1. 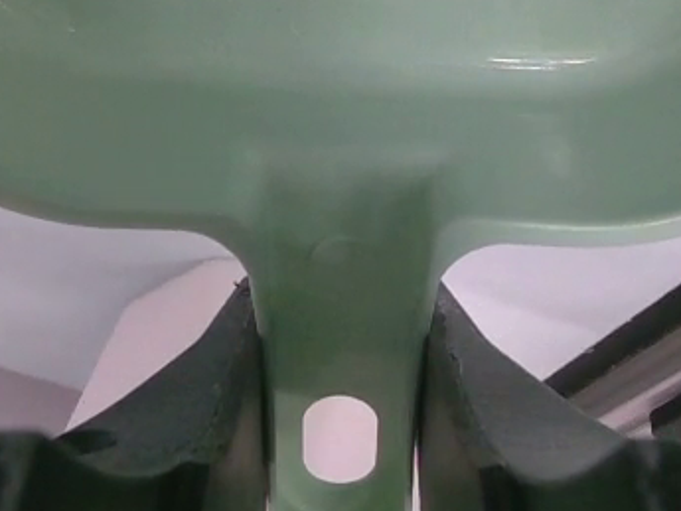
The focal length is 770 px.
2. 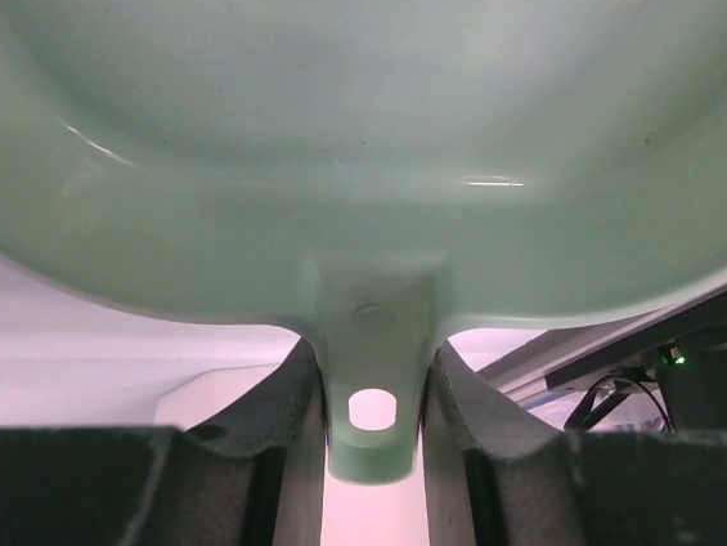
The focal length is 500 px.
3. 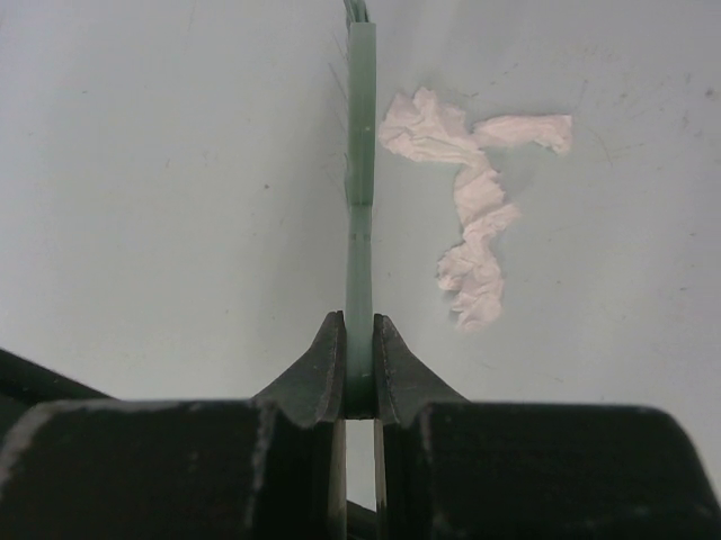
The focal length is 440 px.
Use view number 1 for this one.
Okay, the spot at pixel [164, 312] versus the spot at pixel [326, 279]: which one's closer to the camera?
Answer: the spot at pixel [326, 279]
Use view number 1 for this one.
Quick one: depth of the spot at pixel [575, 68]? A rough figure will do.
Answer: Maybe 12 cm.
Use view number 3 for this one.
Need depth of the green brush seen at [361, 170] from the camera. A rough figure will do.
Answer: Estimated at 17 cm.
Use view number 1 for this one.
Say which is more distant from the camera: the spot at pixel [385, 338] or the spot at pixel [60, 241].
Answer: The spot at pixel [60, 241] is more distant.
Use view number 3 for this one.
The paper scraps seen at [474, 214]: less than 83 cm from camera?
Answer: Yep
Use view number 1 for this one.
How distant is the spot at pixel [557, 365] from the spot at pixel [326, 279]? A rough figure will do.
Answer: 25 cm or so.
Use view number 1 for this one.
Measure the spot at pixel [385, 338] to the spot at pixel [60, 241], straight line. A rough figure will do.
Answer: The distance is about 23 cm.
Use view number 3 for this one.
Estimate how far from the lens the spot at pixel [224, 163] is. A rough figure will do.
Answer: Looks like 43 cm.
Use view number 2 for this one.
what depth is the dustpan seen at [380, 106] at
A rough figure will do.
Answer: Around 10 cm.
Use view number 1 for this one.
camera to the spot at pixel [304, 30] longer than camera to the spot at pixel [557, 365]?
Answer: Nope
